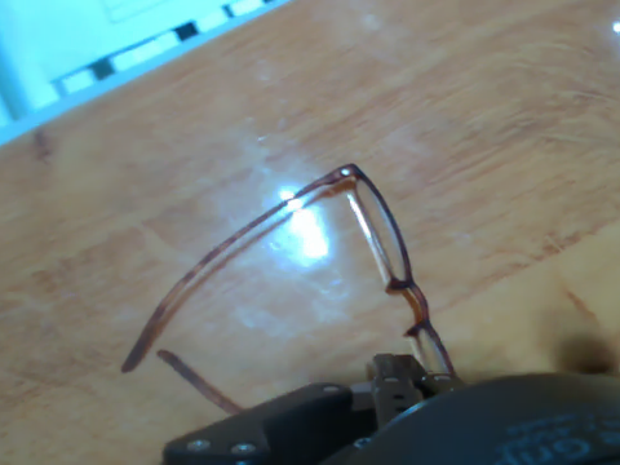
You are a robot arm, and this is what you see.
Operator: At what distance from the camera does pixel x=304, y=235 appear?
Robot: Roughly 273mm.
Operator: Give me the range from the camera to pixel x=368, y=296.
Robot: Roughly 270mm.
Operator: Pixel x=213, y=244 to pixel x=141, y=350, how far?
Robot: Roughly 58mm.
